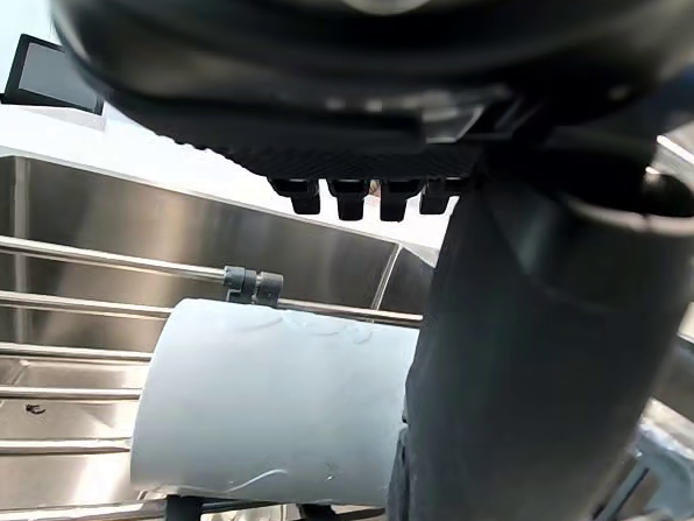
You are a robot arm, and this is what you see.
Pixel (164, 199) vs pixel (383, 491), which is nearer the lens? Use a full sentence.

Out of pixel (164, 199) and pixel (383, 491), closest to the camera is pixel (383, 491).

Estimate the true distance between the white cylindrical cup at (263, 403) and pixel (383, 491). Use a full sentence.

The real-world distance between the white cylindrical cup at (263, 403) and pixel (383, 491) is approximately 4.6 cm.

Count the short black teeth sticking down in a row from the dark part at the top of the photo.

Four.

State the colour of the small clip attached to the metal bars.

The clip is dark grey.

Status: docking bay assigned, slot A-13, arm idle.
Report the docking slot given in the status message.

The assigned docking slot is A-13.

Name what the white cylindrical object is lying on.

It is lying on a rack of metal bars over the sink.

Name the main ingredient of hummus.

Chickpeas.

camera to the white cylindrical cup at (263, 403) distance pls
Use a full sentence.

From the lens, the white cylindrical cup at (263, 403) is about 10.3 cm away.

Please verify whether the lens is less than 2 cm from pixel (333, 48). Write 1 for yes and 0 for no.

0

